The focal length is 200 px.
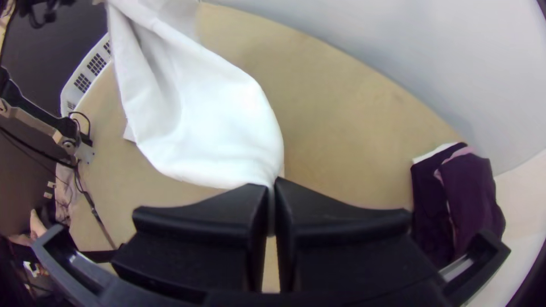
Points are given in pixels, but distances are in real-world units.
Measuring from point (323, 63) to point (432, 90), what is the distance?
0.33 m

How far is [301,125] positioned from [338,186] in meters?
0.14

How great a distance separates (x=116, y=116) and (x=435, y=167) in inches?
31.35

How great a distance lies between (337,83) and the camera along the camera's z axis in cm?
42.6

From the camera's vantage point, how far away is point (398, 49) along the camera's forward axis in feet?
1.29

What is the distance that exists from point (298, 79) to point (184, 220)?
0.43 meters

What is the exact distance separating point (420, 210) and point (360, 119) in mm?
233

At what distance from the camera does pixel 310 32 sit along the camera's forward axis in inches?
21.01

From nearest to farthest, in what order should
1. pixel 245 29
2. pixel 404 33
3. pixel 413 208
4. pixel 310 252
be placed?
1. pixel 310 252
2. pixel 413 208
3. pixel 404 33
4. pixel 245 29

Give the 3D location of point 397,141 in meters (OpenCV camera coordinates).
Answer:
(0.269, 0.024, 0.362)

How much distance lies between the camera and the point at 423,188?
278mm

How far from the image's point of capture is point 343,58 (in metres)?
0.46

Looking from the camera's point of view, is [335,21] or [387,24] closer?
[387,24]

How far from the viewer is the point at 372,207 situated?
0.32 m

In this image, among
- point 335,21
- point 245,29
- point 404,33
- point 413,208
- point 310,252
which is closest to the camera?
point 310,252

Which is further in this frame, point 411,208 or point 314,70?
point 314,70

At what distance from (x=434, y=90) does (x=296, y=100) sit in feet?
1.30

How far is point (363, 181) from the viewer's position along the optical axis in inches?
13.29

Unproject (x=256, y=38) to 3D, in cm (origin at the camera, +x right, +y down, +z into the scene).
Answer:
(-4.8, -25.4, 50.2)

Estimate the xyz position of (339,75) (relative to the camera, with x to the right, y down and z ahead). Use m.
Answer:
(0.156, -0.131, 0.435)

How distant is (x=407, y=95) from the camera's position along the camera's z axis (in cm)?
40.4

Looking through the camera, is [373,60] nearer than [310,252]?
No

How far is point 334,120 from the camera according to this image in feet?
1.28
